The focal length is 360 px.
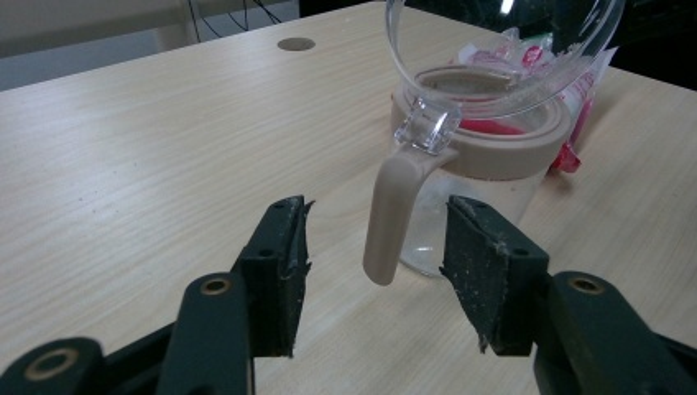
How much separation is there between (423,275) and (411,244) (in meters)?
0.023

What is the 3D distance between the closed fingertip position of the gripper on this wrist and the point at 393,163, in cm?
3.2

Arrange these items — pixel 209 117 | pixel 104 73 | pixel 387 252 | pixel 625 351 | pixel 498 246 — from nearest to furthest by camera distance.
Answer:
pixel 625 351 → pixel 498 246 → pixel 387 252 → pixel 209 117 → pixel 104 73

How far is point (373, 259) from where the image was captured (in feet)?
0.530

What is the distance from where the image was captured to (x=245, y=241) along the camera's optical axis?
0.715ft

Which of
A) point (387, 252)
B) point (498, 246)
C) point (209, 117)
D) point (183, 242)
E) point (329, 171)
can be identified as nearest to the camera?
point (498, 246)

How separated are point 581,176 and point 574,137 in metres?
0.031

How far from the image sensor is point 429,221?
0.176m

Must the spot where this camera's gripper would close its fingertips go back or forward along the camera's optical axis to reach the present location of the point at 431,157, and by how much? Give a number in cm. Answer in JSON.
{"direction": "forward", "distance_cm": 2.4}

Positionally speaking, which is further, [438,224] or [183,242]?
[183,242]

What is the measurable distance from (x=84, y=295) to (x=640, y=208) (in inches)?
13.93

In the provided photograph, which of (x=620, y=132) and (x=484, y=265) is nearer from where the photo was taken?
(x=484, y=265)

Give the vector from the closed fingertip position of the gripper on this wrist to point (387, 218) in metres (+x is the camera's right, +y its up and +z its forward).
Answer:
(0.006, -0.001, 0.032)

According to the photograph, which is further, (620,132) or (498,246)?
(620,132)

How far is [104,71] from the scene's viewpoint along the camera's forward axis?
387mm

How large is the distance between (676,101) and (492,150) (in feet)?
1.256

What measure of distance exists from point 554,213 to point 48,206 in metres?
0.339

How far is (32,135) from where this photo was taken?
29.2cm

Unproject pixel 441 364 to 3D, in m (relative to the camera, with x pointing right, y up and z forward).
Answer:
(0.043, -0.078, 0.166)

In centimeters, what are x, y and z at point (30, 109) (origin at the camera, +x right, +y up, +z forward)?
(-29.1, 8.1, 32.4)

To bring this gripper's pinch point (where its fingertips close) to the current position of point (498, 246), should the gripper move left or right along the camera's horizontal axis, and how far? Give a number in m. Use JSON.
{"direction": "right", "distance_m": 0.022}

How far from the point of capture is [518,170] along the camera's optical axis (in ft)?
0.471

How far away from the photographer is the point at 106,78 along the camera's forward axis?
376 millimetres

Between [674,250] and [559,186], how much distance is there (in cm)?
7.6

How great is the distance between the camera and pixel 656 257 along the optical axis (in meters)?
0.217

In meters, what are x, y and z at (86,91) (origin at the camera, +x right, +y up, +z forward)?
(-0.261, 0.106, 0.352)

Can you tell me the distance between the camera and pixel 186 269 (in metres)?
0.201
